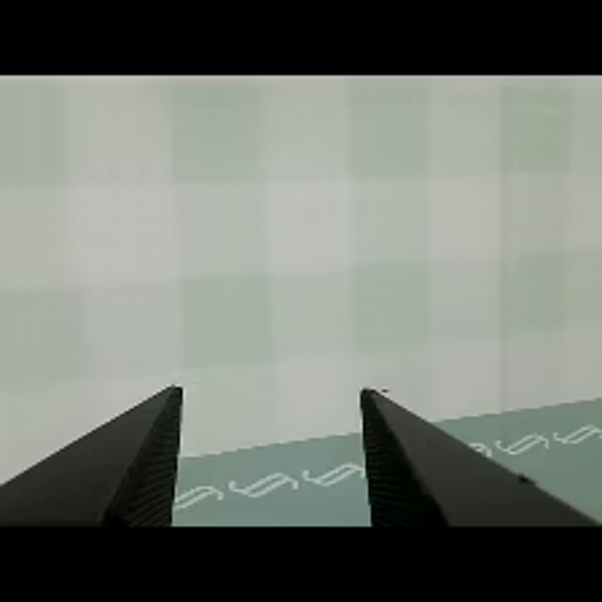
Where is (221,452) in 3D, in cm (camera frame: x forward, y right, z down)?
(28.2, -2.6, 6.2)

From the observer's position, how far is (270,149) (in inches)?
10.62

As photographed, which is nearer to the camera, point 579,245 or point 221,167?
point 221,167

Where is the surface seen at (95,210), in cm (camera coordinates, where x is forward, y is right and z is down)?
(25.3, -7.3, -3.9)

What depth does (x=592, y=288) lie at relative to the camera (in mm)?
329

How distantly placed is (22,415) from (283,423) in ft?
0.36

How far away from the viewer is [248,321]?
0.28 m

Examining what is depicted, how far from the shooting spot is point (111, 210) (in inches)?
10.03

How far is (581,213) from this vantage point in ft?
1.05

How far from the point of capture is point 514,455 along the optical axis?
32.9 centimetres

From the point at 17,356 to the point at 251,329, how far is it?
94mm

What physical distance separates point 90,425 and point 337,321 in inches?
4.51

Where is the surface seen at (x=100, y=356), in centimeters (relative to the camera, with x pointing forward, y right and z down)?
(26.1, -7.3, 1.8)

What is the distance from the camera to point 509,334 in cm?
31.8

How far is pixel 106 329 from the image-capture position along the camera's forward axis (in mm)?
261

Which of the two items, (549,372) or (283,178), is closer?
(283,178)

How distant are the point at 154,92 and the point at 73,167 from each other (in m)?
0.04

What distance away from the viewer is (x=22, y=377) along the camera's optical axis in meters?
0.25

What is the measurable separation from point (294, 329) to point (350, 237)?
0.05 m

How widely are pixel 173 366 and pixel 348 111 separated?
132 mm
